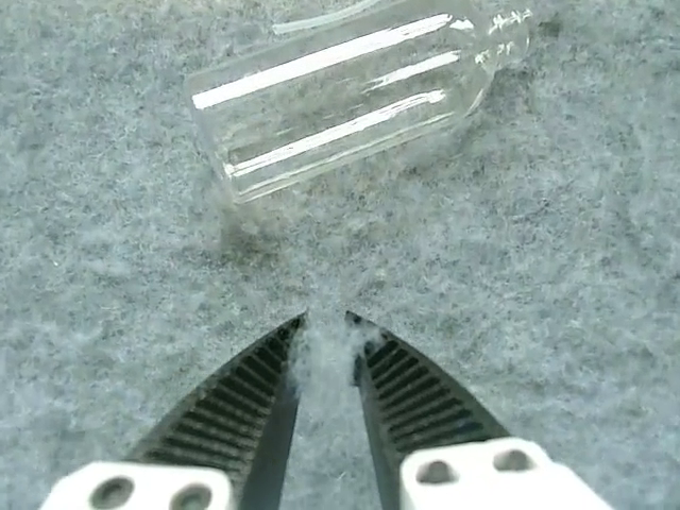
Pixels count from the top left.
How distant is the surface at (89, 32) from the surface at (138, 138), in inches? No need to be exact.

Best guess: 2 in.

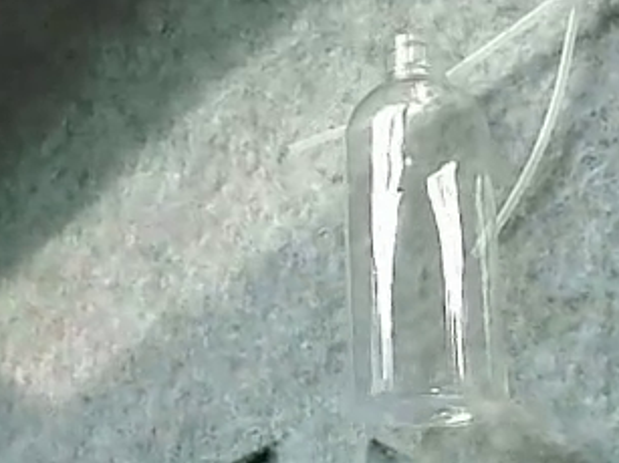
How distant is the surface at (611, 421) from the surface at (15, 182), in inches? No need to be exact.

Best guess: 11 in.

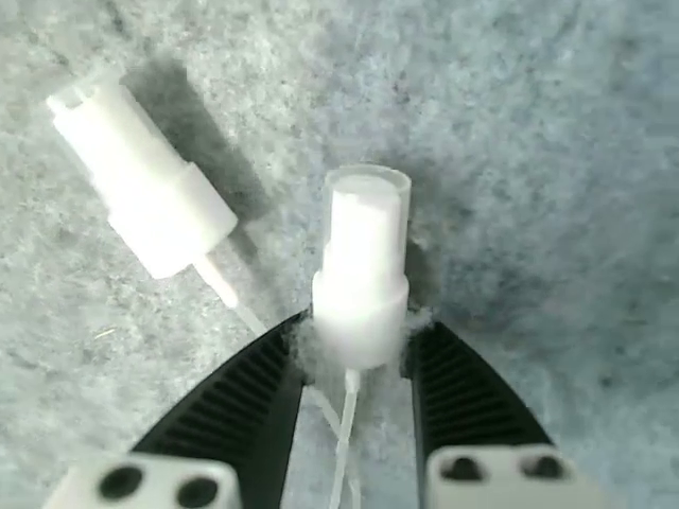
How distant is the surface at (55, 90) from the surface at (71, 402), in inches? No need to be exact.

Best guess: 4 in.

